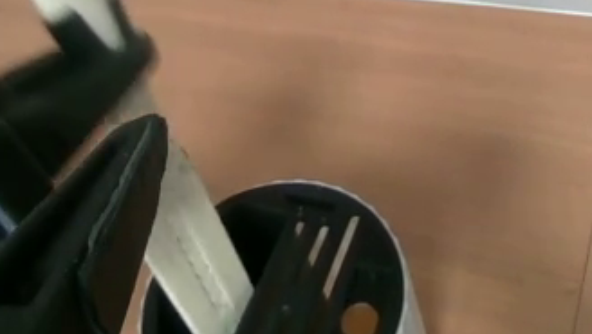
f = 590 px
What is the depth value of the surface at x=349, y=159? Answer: Approximately 64.3cm
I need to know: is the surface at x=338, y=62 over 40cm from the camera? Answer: Yes
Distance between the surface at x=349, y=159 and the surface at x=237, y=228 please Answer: Approximately 30.0cm
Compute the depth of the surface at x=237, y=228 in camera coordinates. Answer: Approximately 36.2cm
